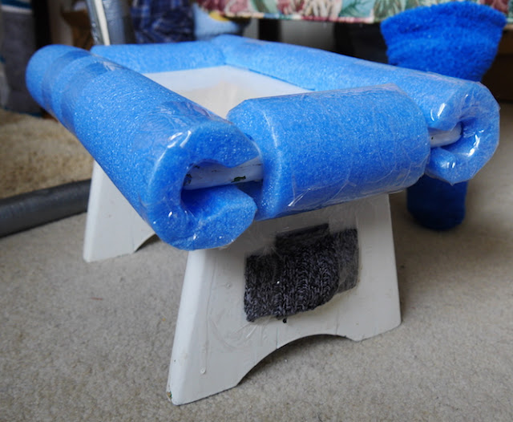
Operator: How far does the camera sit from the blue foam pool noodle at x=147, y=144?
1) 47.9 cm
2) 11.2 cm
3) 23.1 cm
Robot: 1)
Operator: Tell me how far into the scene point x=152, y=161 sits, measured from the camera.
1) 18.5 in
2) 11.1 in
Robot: 1)
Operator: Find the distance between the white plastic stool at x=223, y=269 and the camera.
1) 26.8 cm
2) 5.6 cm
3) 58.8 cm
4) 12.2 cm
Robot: 3)
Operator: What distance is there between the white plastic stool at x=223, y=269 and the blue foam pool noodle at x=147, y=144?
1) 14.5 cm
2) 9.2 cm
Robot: 1)
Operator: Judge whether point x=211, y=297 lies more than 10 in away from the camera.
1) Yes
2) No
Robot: 1)
